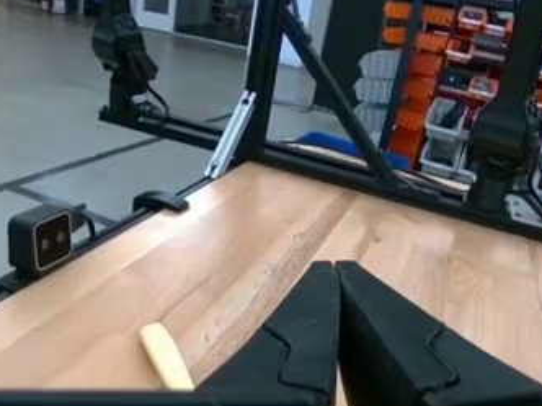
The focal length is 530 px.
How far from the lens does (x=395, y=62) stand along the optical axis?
2661 mm

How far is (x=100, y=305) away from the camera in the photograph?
0.425 m

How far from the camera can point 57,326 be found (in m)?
0.391

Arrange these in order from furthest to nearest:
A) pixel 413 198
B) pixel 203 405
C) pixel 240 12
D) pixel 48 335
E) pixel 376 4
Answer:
pixel 240 12
pixel 376 4
pixel 413 198
pixel 48 335
pixel 203 405

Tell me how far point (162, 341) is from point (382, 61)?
8.476ft

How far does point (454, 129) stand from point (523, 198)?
1.688 m

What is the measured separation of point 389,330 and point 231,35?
217.56 inches

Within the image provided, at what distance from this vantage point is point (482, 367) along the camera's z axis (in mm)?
62

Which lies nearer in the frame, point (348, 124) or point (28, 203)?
point (348, 124)

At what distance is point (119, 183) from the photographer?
2.792m

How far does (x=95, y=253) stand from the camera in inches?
19.60

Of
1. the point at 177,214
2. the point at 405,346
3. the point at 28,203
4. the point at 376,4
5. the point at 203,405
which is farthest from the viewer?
the point at 376,4

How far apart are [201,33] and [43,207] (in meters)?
5.285

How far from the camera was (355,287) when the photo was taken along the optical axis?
0.090 m

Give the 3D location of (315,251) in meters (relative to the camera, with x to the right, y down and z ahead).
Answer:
(0.049, 0.053, 0.577)

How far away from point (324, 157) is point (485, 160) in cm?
24.3

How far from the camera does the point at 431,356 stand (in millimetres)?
65

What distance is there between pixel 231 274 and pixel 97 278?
0.120m

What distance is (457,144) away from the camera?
7.543 ft

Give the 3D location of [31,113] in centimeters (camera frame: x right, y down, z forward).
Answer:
(-166.7, -62.8, 367.4)

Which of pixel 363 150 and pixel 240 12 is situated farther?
pixel 240 12

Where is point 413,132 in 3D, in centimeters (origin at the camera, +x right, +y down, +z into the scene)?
(72.9, -35.9, 266.3)
